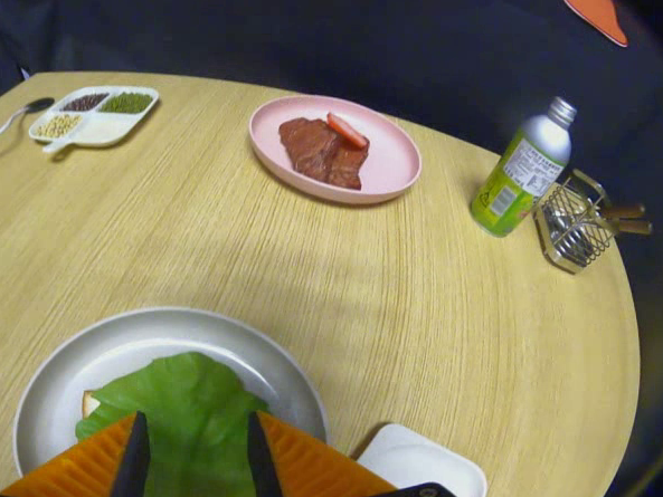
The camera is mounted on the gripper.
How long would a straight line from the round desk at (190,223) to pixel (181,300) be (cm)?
Roughly 9.0 cm
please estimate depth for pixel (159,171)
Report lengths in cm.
Roughly 34.4 cm
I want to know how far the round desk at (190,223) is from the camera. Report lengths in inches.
Roughly 12.1 in
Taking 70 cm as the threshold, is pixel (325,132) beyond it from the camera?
No
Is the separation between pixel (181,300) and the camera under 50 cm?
Yes
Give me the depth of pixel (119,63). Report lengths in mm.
Roughly 617 mm
